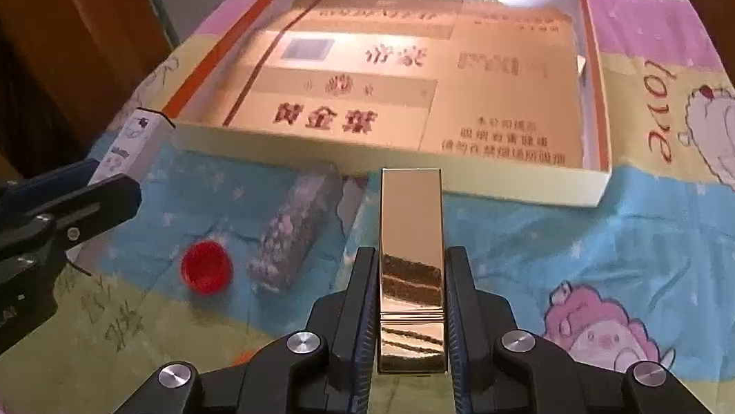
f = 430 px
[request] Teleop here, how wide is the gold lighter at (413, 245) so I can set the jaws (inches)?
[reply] 0.7 inches
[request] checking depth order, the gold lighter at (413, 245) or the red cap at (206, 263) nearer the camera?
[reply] the gold lighter
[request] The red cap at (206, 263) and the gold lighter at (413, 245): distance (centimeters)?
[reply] 16.3 centimeters
